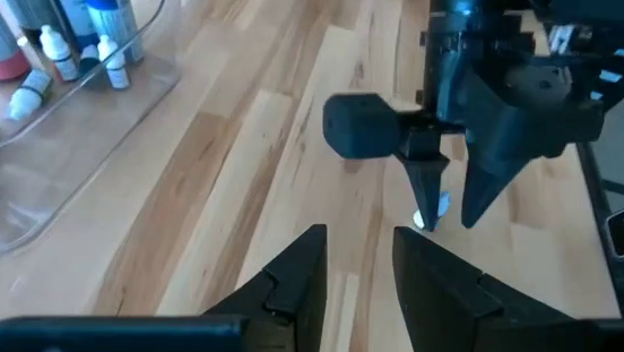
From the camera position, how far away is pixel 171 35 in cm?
40.5

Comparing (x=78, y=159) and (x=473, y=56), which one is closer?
(x=473, y=56)

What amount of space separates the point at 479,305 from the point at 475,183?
0.753 feet

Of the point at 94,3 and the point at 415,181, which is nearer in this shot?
the point at 415,181

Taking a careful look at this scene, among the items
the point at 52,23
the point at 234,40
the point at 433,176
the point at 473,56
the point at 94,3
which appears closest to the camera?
the point at 473,56

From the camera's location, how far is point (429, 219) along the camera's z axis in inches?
10.97

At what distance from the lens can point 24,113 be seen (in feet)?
1.037

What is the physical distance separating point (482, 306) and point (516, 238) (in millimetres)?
310

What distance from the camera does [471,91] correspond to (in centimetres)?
20.9

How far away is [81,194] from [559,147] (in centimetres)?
32.5

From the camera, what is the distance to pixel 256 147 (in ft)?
1.106

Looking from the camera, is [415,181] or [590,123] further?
[415,181]

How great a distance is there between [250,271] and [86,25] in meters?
0.259

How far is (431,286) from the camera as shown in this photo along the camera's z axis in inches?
2.96

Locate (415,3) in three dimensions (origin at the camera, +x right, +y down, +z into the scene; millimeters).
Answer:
(154, -254, 534)

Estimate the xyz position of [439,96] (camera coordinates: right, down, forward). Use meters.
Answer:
(0.083, -0.051, 0.233)

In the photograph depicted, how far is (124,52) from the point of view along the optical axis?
0.349 metres

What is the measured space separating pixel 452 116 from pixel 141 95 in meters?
0.279

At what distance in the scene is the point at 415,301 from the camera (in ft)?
0.278

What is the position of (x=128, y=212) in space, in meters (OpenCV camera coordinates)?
(-0.139, 0.027, 0.284)

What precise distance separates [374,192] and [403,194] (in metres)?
0.027

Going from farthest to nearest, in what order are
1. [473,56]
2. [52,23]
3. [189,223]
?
[52,23]
[189,223]
[473,56]

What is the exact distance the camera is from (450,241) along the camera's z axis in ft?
1.022
